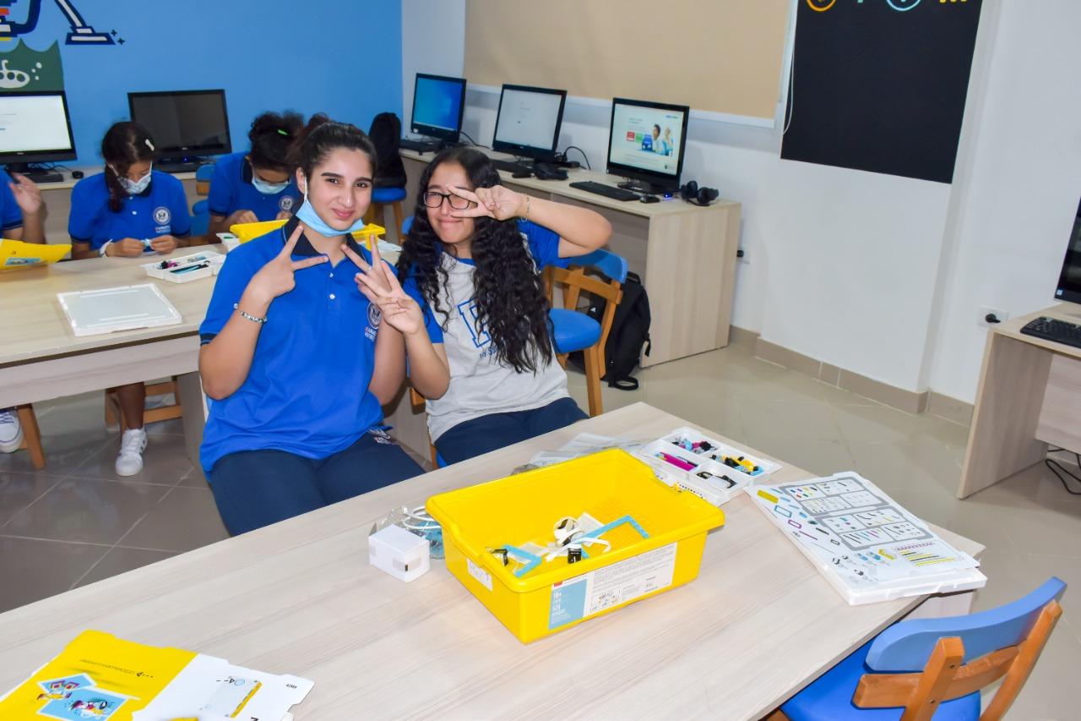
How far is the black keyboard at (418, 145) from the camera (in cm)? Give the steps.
Endpoints: (400, 145), (441, 147)
Physical size ≈ 29.5 cm
Apparent size = sqrt((441 - 400)^2 + (147 - 145)^2) = 41 px
Focal length ≈ 850 px
Distance = focal length * physical size / apparent size = 850 * 29.5 / 41 = 611.6 cm
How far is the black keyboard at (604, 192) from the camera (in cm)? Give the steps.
Endpoints: (571, 182), (639, 199)
Physical size ≈ 36.9 cm
Apparent size = sqrt((639 - 571)^2 + (199 - 182)^2) = 70 px
Distance = focal length * physical size / apparent size = 850 * 36.9 / 70 = 448.1 cm
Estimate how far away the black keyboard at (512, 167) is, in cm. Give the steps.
Endpoints: (495, 167), (534, 169)
Physical size ≈ 23.0 cm
Apparent size = sqrt((534 - 495)^2 + (169 - 167)^2) = 39 px
Distance = focal length * physical size / apparent size = 850 * 23.0 / 39 = 501.3 cm
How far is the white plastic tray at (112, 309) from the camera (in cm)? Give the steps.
Endpoints: (65, 316), (172, 304)
Physical size ≈ 31.6 cm
Apparent size = sqrt((172 - 65)^2 + (316 - 304)^2) = 108 px
Distance = focal length * physical size / apparent size = 850 * 31.6 / 108 = 248.7 cm
